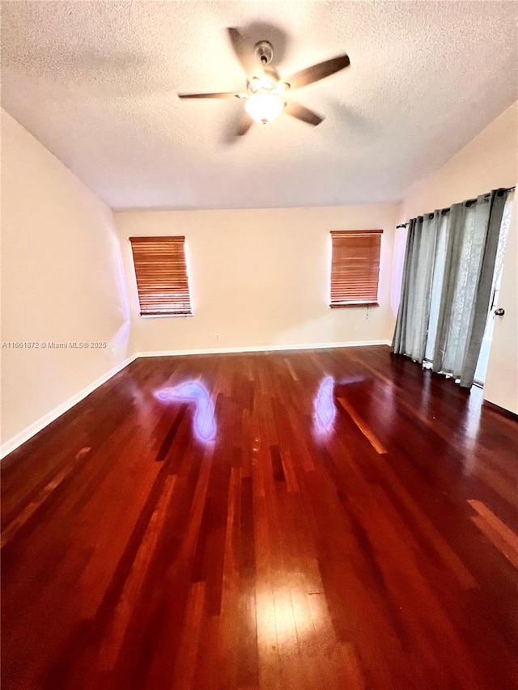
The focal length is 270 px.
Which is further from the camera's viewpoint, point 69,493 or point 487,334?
point 487,334

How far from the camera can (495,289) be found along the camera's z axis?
2850mm

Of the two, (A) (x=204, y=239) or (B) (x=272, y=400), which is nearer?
(B) (x=272, y=400)

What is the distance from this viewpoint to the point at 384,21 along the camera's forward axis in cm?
185

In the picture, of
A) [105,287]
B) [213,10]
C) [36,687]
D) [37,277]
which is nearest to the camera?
[36,687]

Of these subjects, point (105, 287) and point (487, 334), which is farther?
point (105, 287)

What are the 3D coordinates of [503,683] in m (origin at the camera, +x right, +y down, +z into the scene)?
(0.80, 1.11, 0.89)

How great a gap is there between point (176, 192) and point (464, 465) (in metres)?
4.46

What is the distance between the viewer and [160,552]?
1.35 meters

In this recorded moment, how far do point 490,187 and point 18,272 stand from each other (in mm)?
4733

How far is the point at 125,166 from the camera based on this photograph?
3240 millimetres

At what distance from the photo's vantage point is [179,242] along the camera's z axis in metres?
4.52

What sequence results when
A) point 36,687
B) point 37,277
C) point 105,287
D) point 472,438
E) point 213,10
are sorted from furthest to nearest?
point 105,287
point 37,277
point 472,438
point 213,10
point 36,687

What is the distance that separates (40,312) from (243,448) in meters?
2.38

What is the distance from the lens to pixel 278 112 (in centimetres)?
189

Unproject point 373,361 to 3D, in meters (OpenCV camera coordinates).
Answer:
(1.77, 0.25, 4.20)

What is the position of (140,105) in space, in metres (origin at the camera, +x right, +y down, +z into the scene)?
(-1.06, -2.15, 2.43)

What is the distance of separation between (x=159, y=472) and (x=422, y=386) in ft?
9.86

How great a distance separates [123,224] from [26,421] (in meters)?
3.31

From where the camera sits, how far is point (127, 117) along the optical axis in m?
2.55

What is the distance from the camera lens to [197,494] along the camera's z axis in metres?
1.71

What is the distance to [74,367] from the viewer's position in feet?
10.4

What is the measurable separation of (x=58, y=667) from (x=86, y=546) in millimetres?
502
